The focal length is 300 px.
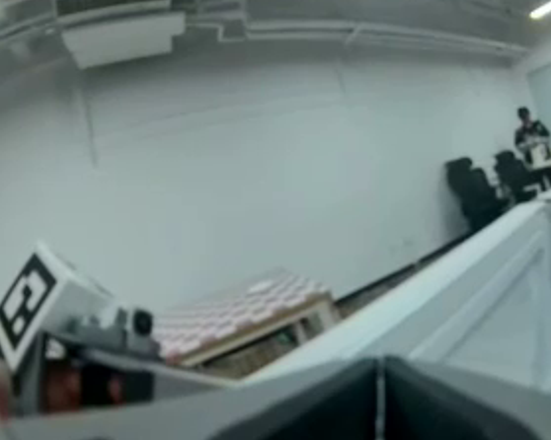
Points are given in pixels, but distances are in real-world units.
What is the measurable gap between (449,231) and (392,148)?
1.32 metres

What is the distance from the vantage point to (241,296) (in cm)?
154.4

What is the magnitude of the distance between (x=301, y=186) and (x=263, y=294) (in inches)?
70.41

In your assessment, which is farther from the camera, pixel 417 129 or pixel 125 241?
pixel 417 129

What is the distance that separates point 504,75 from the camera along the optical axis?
3810 mm

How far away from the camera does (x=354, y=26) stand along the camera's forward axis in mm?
2700

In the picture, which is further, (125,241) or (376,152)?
(376,152)

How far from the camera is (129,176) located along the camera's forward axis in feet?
9.15

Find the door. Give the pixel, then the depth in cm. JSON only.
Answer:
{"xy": [500, 279], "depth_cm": 20.1}

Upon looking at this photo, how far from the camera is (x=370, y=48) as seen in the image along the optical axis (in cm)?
333.6

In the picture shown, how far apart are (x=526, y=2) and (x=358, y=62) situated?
3.52m

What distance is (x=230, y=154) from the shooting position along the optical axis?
2960 millimetres

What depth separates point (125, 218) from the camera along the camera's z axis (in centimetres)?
276.5

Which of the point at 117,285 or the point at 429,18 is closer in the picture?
the point at 117,285

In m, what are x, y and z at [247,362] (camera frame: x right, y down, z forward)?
(-0.283, 1.208, 2.512)

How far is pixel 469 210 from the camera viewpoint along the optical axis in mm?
2634

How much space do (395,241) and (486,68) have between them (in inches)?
139.33

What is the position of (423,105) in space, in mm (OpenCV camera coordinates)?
(1866, -1544, 3402)
